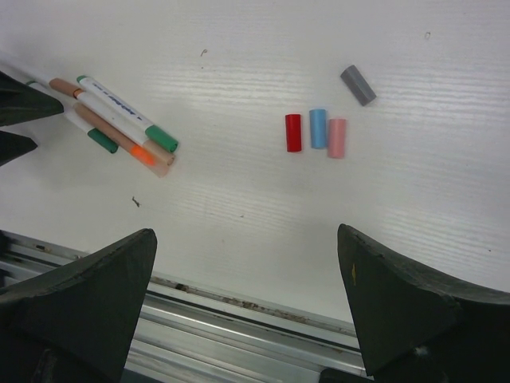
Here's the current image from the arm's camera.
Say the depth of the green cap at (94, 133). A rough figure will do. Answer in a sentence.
The distance from the camera to the green cap at (94, 133) is 31 cm.
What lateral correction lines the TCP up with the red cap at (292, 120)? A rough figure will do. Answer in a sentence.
Relative to the jaws, the side-to-side position of the red cap at (292, 120) is 4 cm to the right.
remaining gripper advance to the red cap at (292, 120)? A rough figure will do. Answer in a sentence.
Along where the gripper points, the separation between its tips and the red cap at (292, 120) is 13 cm.
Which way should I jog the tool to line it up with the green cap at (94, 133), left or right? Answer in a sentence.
With the gripper as reference, the green cap at (94, 133) sits to the left.
